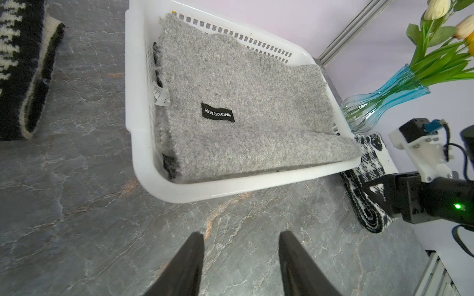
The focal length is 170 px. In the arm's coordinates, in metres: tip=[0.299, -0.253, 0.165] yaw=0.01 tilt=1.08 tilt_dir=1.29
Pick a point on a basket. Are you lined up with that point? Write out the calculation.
Basket: at (144, 13)
Spot straight below the gripper: (182, 246)
Error right in the picture ~ -0.105 m
Error up in the picture ~ 0.223 m
Picture right, in the arm's axes = (cos(yaw), sin(yaw)) = (cos(0.01), sin(0.01)) = (1.000, 0.010)
Picture up, in the arm's axes = (-sin(yaw), cos(yaw)) = (-0.010, 1.000)
Move = error right * picture right + error up * picture up = -0.105 * (1.000, 0.010) + 0.223 * (-0.010, 1.000) = (-0.107, 0.222) m
Goal = tip + move = (0.299, -0.253) + (-0.107, 0.222) = (0.192, -0.031) m
Length of the move = sqrt((-0.107)**2 + 0.222**2) = 0.246 m
Lined up (within 0.02 m)? 0.246 >= 0.02, so no
